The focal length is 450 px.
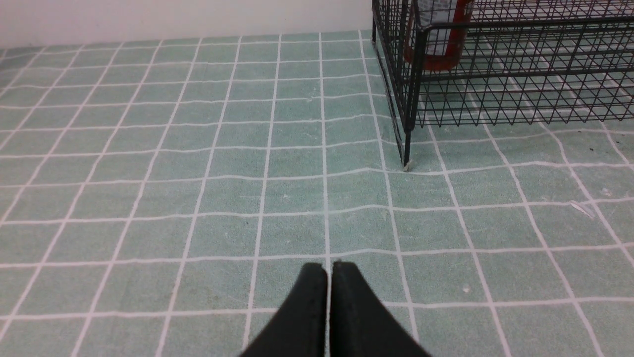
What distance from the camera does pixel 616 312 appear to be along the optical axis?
0.842ft

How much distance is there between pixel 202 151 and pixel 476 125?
23.9 centimetres

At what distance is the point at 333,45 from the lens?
524mm

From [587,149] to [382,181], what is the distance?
17.1 cm

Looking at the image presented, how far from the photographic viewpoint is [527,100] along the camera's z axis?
41.8cm

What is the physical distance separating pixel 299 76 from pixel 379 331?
0.420 m

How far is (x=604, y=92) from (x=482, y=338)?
30.6 centimetres

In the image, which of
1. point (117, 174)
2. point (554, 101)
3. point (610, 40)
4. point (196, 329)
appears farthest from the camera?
point (610, 40)

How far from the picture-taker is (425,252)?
11.53 inches

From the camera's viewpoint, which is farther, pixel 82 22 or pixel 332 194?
pixel 82 22

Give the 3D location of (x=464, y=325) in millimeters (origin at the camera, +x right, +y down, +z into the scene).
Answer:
(82, 80, 254)

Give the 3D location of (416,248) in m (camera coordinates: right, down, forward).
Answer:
(0.064, 0.042, 0.295)

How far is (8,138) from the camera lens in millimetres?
406

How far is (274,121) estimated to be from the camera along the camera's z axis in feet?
1.352

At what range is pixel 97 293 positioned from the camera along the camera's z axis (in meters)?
0.277

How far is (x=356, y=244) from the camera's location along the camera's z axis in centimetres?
29.9

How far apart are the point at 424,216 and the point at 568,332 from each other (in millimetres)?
110

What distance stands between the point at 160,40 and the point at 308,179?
0.324 metres

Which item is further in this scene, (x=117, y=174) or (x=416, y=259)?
(x=117, y=174)

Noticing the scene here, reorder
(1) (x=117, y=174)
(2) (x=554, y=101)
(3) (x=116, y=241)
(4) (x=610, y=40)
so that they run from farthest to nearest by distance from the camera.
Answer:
(4) (x=610, y=40) > (2) (x=554, y=101) > (1) (x=117, y=174) > (3) (x=116, y=241)

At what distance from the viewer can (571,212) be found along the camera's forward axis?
0.313m

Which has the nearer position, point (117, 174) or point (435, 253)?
point (435, 253)

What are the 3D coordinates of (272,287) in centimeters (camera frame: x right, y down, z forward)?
(-2.9, 6.4, 27.7)
